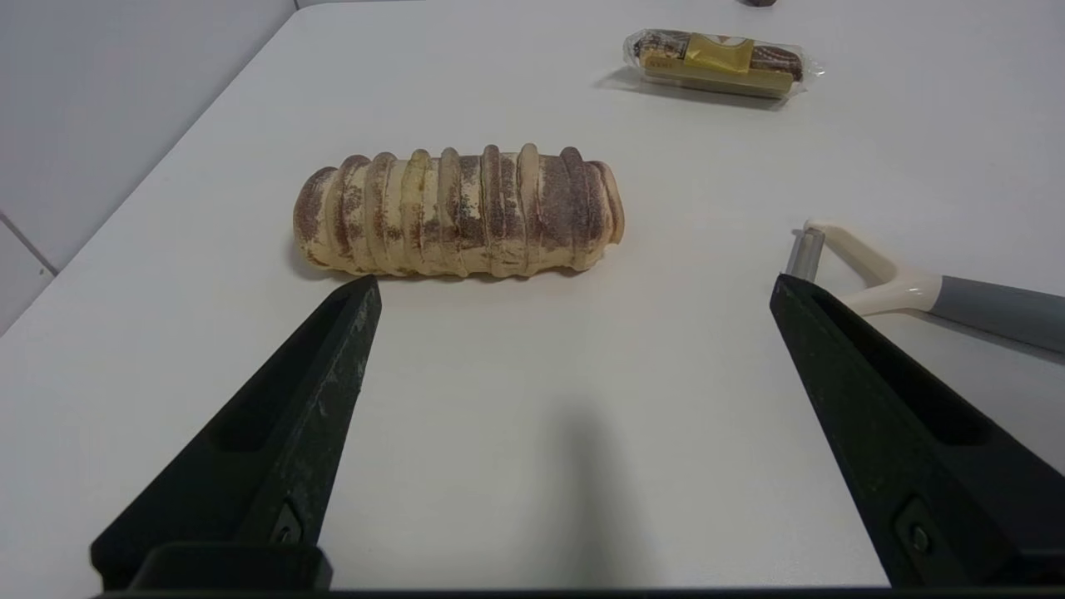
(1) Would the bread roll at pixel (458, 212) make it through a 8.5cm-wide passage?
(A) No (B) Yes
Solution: B
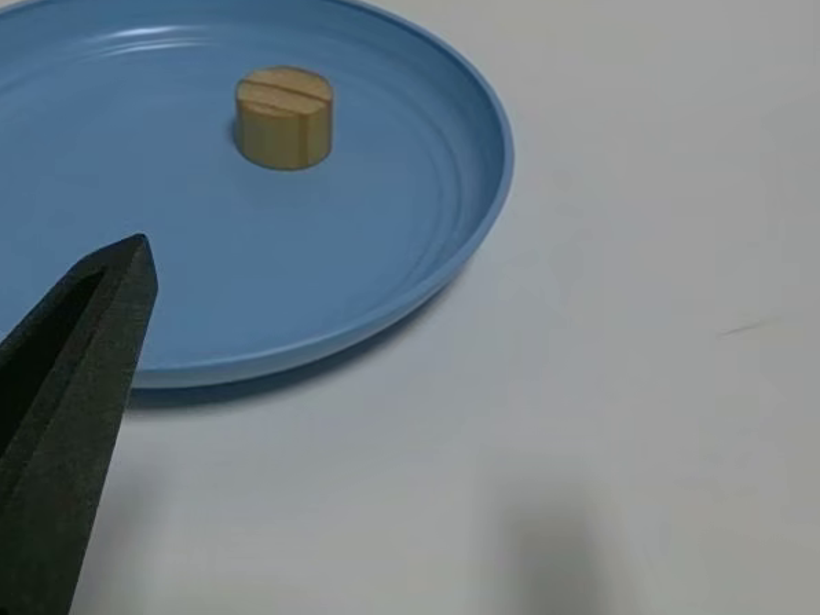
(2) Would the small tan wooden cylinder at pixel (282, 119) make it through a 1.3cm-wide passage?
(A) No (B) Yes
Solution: A
